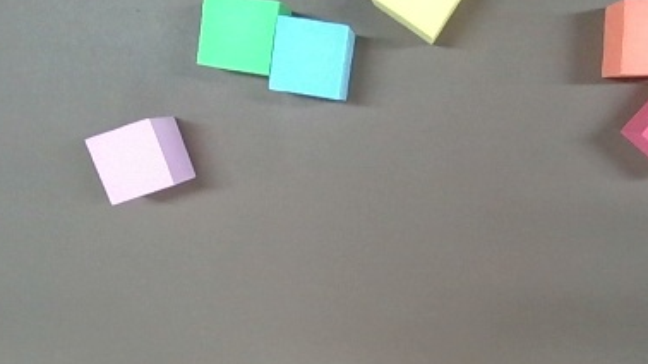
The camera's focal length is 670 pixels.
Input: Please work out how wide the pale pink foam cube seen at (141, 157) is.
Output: Somewhere near 76 mm.
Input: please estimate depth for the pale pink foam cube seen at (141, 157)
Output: The pale pink foam cube seen at (141, 157) sits about 564 mm away.
